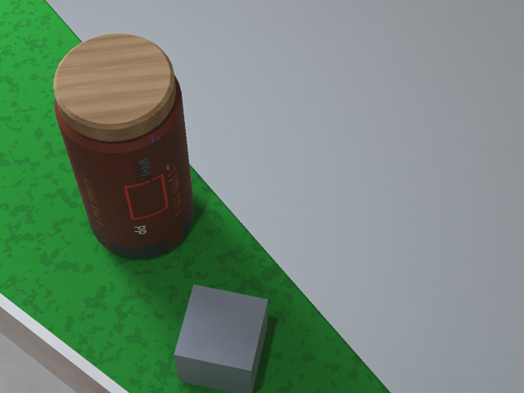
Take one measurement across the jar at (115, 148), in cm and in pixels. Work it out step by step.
Real size ≈ 6.8 cm
Edge pixels: (70, 163), (184, 127)
Size in the image = √((184 − 70)² + (163 − 127)²) = 120 px
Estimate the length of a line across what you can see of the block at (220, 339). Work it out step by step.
Real size ≈ 6.0 cm
Edge pixels: (210, 387), (231, 292)
Size in the image = √((231 − 210)² + (387 − 292)²) = 97 px
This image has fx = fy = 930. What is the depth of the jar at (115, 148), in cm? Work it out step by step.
Depth = focal length × real size / size in the image = 930 × 6.8 / 120 = 52.7 cm
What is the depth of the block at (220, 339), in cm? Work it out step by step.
Depth = focal length × real size / size in the image = 930 × 6.0 / 97 = 57.5 cm
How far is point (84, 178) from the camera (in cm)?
52.6
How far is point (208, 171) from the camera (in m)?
1.448
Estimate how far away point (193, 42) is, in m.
1.579
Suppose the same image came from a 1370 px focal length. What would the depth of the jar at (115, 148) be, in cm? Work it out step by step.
Depth = focal length × real size / size in the image = 1370 × 6.8 / 120 = 77.6 cm
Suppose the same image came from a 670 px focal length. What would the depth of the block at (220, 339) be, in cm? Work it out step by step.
Depth = focal length × real size / size in the image = 670 × 6.0 / 97 = 41.4 cm
